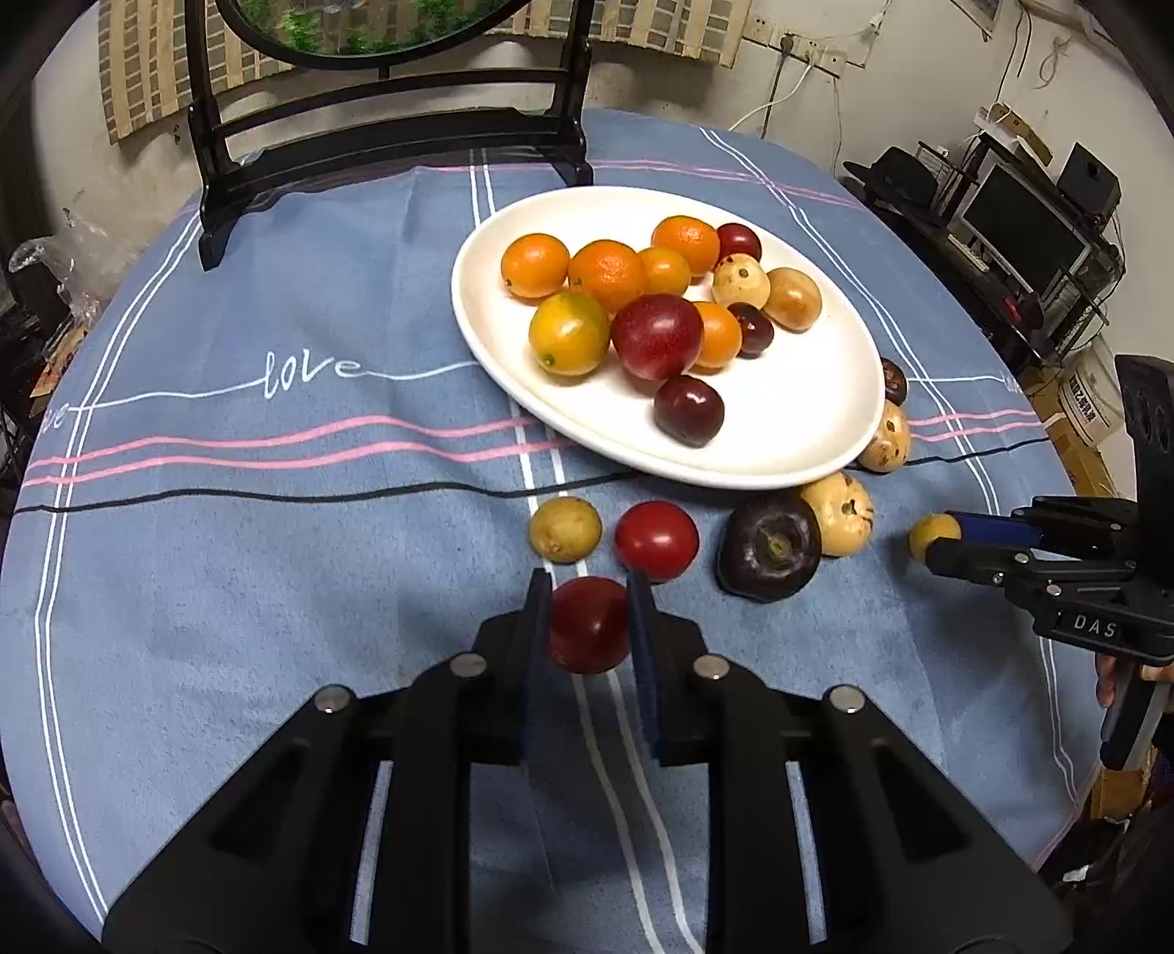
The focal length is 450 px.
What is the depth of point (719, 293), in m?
0.251
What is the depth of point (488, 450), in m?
0.198
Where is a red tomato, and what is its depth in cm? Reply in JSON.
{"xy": [655, 540], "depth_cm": 16.4}
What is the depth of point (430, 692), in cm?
6.8
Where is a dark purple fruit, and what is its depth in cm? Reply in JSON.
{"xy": [769, 545], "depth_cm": 16.9}
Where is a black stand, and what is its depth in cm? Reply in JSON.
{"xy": [389, 140], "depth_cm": 30.1}
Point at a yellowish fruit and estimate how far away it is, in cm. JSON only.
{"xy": [566, 529], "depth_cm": 16.4}
